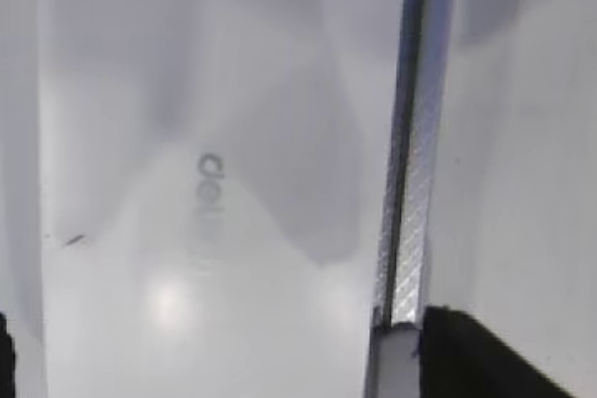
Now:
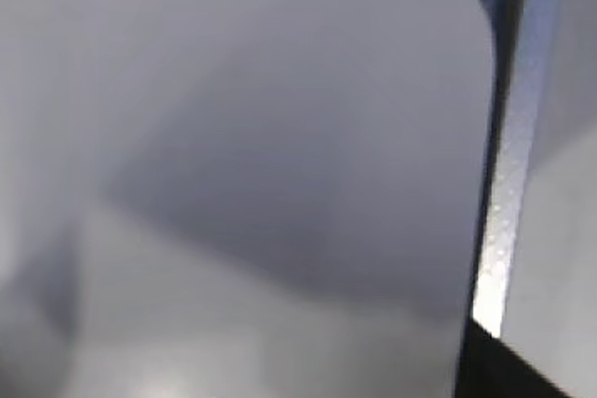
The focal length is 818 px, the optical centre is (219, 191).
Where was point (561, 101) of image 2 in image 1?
out of view
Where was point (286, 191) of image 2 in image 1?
out of view
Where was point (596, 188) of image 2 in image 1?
[509, 65]
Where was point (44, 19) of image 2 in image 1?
out of view
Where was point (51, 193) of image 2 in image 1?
out of view
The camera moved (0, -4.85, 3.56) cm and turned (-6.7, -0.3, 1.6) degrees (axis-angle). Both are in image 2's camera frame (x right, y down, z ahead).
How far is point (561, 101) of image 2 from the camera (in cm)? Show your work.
In image 1: out of view, so can't triangulate
Depth by eye ≈ 13.0 cm
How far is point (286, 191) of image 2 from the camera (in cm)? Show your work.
In image 1: out of view, so can't triangulate
Depth by eye ≈ 9.6 cm
